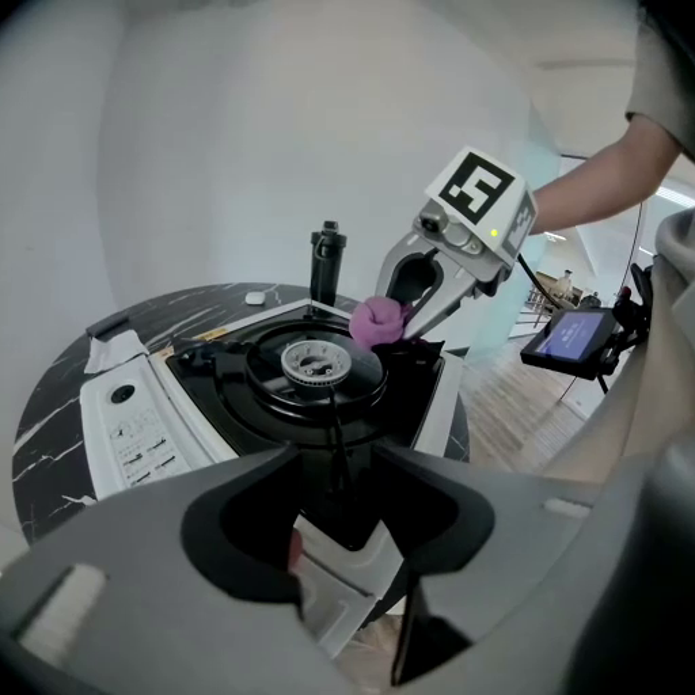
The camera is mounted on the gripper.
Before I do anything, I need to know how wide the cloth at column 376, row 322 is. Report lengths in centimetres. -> 5.6
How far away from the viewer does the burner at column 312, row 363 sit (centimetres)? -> 20.2
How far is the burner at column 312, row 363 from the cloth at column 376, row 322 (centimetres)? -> 7.4
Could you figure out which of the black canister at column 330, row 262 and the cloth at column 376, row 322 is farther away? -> black canister
